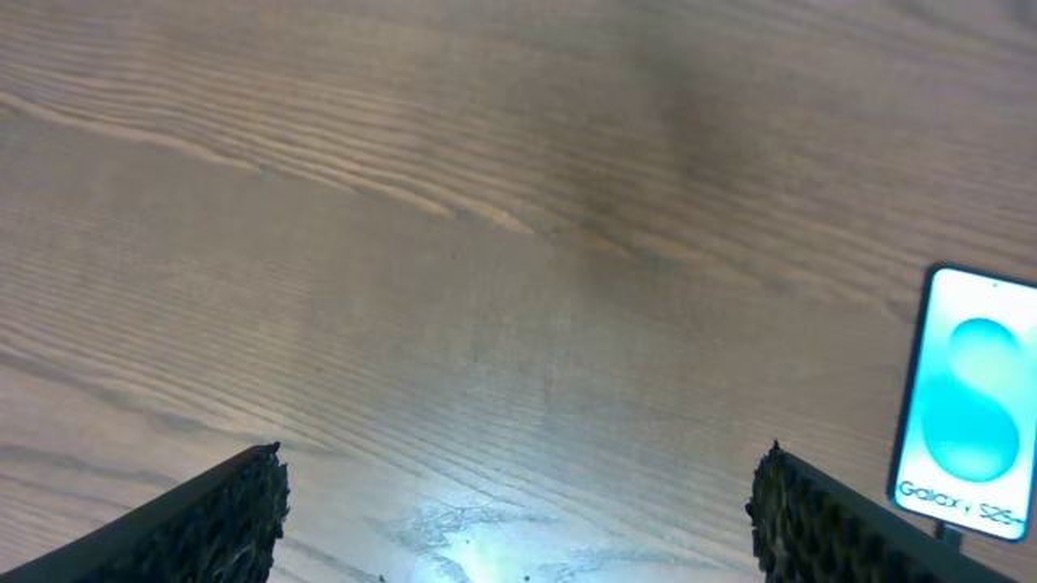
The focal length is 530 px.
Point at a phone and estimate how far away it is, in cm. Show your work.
Position in the image: (966, 434)
Edge pixels: (954, 523), (998, 278)
Size in pixels = √((998 - 954)² + (523 - 278)²) = 249 px
Physical size ≈ 15.6 cm
Distance from the camera = focal length × physical size / size in pixels = 530 × 15.6 / 249 = 33.2 cm
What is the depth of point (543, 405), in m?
0.354
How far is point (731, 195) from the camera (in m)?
0.367
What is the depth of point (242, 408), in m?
0.372
